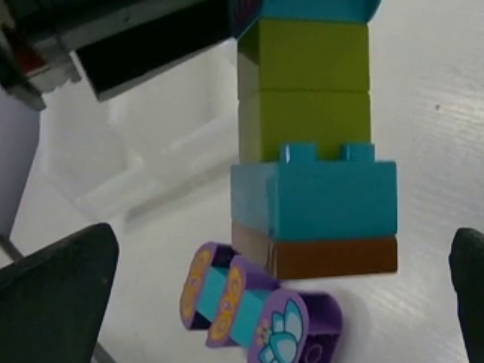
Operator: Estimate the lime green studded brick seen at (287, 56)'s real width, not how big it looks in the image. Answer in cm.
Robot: 1.8 centimeters.
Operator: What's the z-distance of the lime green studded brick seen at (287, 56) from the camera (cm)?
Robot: 15.2 centimeters.
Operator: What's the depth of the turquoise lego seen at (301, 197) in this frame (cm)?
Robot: 14.0 centimeters.
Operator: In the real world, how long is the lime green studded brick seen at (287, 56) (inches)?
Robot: 1.5 inches.
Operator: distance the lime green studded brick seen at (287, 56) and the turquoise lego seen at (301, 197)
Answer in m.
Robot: 0.038 meters.
